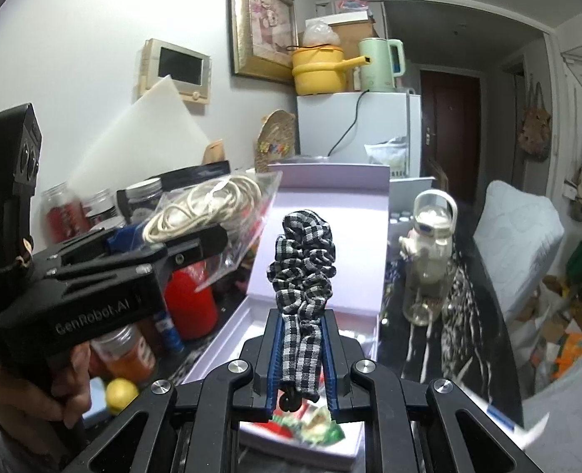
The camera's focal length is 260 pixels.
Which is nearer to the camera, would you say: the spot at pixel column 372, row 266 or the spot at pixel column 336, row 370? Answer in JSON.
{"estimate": "spot at pixel column 336, row 370"}

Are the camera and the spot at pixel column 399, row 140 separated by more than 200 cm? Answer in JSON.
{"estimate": false}

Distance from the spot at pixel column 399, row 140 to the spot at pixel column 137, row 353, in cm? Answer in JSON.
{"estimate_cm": 78.3}

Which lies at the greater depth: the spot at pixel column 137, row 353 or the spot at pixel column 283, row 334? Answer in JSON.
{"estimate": "spot at pixel column 137, row 353"}

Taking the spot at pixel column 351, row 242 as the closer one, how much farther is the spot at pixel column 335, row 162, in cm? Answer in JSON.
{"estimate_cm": 61.5}

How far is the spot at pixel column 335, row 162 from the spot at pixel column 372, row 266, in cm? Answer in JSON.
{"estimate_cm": 73.9}

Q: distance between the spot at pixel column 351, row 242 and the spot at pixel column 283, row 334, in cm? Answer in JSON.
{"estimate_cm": 32.9}

